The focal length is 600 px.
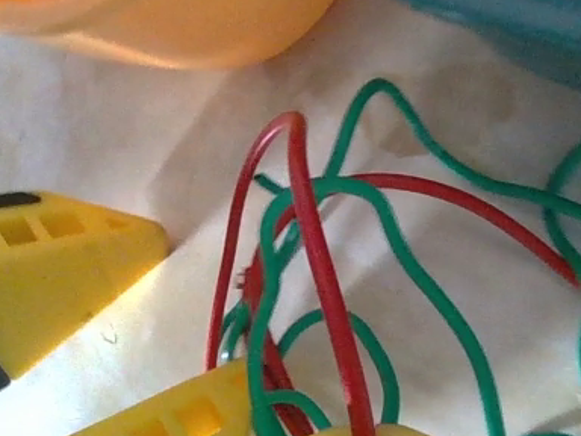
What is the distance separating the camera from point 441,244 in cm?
14.3

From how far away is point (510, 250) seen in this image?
133mm

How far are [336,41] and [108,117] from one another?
0.297ft

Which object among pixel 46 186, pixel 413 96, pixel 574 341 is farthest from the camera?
pixel 46 186

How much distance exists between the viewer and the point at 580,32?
0.068 metres

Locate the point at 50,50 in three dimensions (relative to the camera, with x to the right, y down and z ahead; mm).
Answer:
(-90, -63, 237)

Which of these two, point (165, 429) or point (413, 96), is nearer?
point (165, 429)

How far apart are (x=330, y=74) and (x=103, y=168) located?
0.091 meters

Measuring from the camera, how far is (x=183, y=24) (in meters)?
0.140

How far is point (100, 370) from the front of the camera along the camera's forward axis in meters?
0.202

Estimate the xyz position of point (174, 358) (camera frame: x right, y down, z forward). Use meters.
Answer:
(-0.035, 0.043, 0.185)

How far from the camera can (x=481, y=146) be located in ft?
0.460

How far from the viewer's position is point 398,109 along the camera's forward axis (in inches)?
6.05

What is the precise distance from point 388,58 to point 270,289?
6.8 centimetres

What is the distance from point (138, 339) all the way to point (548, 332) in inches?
4.96

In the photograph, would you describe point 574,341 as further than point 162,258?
No

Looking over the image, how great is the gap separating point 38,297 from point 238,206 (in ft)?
0.195

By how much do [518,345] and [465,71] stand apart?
0.222ft

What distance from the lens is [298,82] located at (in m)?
0.172

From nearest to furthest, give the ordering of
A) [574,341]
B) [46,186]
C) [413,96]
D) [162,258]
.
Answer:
[574,341] → [413,96] → [162,258] → [46,186]

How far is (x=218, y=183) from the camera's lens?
18.4 centimetres

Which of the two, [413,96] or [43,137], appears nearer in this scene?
[413,96]

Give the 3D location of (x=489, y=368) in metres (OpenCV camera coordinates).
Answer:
(0.046, 0.035, 0.132)
